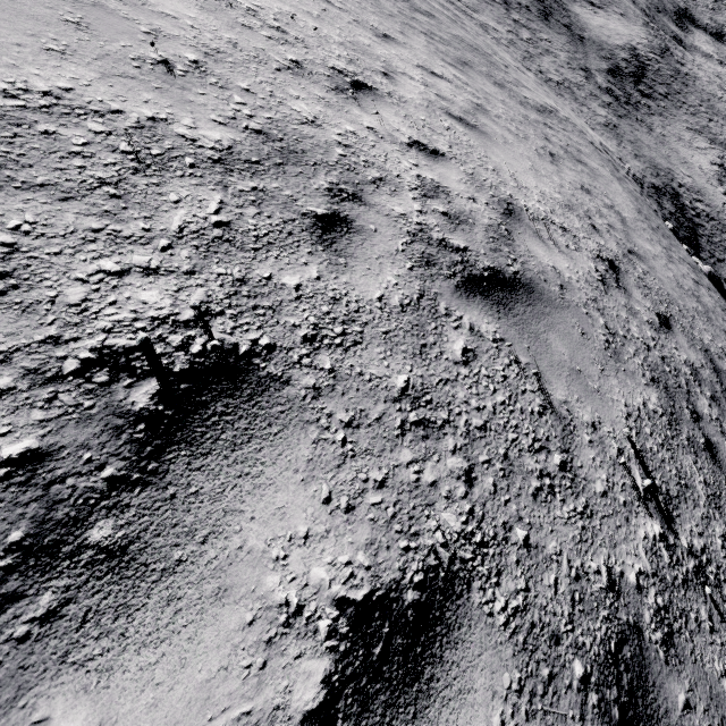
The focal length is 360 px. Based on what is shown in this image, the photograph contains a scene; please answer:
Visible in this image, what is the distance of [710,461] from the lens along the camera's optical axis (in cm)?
335

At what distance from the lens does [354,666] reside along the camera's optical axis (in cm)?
109

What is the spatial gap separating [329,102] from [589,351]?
3156mm

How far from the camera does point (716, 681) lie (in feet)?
6.15

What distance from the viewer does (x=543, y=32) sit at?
3775 cm

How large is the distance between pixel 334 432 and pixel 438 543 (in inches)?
23.7

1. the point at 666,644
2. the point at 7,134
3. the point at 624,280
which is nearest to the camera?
the point at 7,134

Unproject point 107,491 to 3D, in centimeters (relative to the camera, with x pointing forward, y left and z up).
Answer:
(100, 71, -36)

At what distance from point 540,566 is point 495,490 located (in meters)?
0.37

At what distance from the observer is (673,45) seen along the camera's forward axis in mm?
68938

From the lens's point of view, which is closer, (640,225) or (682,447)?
(682,447)

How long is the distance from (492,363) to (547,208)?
4.04 metres

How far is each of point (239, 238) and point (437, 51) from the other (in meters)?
9.73

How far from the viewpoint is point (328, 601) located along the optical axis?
1.14 m

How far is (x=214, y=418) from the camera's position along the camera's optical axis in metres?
1.25

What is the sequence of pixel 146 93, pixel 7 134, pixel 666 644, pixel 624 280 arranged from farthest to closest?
pixel 624 280 > pixel 146 93 > pixel 666 644 > pixel 7 134

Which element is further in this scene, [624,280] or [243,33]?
[624,280]

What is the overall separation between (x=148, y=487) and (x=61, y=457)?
233 millimetres

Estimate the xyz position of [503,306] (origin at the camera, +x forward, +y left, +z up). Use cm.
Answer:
(271, -105, 42)

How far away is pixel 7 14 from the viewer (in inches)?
71.3

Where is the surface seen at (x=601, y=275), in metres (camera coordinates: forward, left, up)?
(4.59, -3.02, 1.11)

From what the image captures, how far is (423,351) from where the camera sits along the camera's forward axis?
6.53 feet

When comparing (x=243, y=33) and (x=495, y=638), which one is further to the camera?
(x=243, y=33)
